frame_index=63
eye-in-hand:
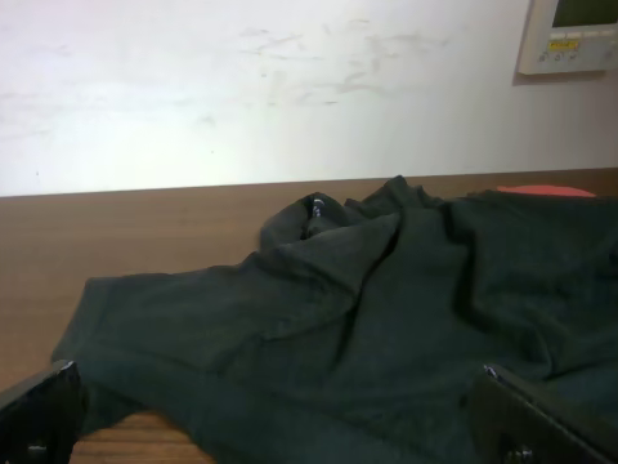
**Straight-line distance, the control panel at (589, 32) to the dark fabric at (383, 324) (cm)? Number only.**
48.4

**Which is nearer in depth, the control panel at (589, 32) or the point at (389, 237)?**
point at (389, 237)

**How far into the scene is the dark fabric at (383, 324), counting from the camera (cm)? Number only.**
35.3

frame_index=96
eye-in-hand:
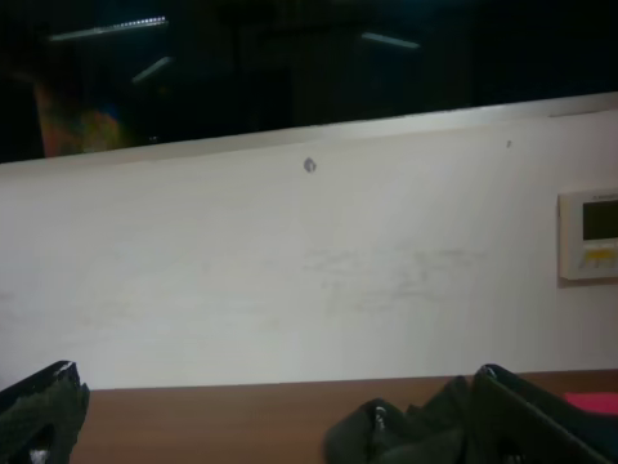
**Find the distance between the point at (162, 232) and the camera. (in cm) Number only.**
63.0

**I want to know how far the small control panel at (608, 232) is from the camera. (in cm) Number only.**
60.6

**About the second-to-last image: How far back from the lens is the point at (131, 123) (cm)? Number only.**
56.4

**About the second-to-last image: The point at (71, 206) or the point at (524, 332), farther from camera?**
point at (71, 206)

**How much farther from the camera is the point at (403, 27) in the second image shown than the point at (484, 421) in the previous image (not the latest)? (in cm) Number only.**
52.0

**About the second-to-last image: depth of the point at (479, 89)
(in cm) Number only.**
59.1

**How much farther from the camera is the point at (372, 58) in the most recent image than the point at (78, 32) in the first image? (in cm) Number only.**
11.7

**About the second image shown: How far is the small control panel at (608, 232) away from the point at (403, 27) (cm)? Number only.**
40.4

